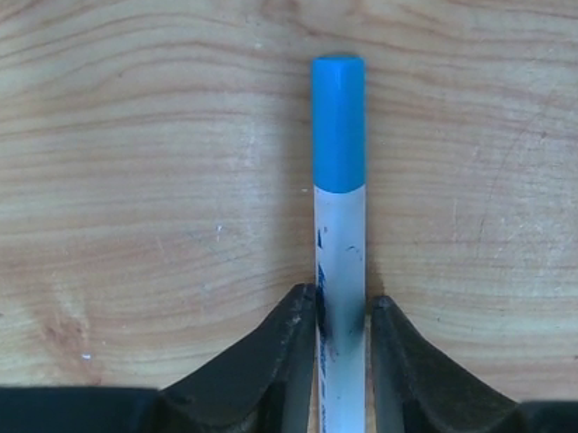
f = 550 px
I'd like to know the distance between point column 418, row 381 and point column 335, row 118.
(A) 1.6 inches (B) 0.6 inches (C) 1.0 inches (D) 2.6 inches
D

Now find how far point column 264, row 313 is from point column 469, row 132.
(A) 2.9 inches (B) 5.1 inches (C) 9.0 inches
A

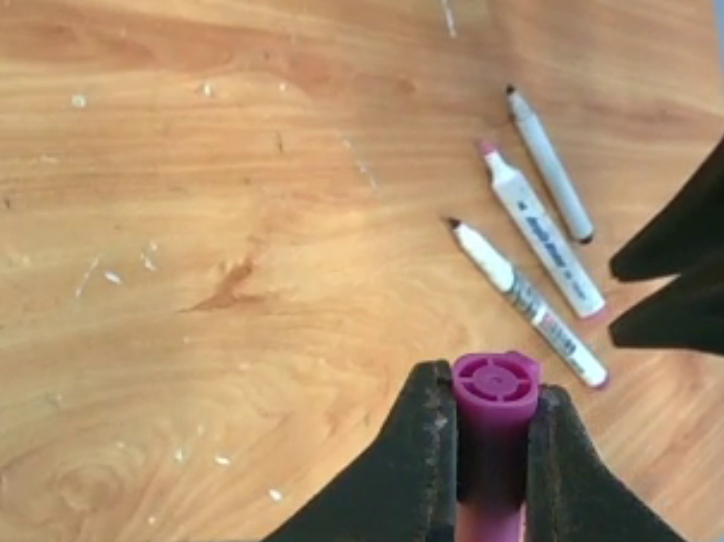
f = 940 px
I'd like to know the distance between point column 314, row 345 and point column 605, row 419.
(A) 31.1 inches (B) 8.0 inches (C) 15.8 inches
B

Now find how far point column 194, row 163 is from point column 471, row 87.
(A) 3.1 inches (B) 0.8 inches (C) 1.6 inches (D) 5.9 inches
D

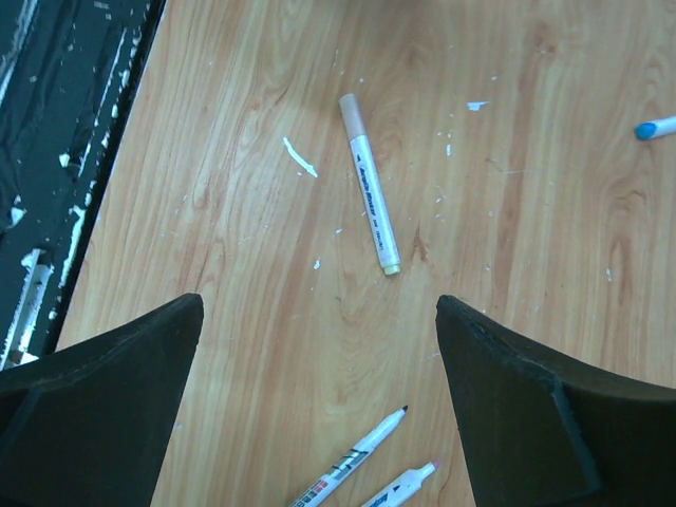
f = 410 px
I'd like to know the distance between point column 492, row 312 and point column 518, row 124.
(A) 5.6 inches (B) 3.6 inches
A

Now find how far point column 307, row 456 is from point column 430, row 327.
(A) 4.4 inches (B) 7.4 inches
A

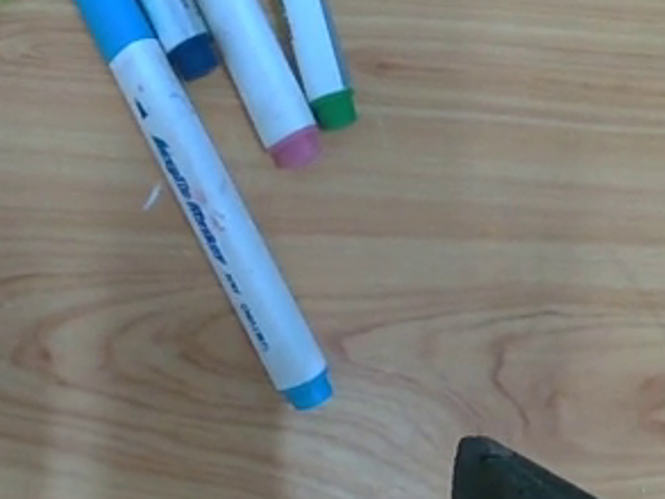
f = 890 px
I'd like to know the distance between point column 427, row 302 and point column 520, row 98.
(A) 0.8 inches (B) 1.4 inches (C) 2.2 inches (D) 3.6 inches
C

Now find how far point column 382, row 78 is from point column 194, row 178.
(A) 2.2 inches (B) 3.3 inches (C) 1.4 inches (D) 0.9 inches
A

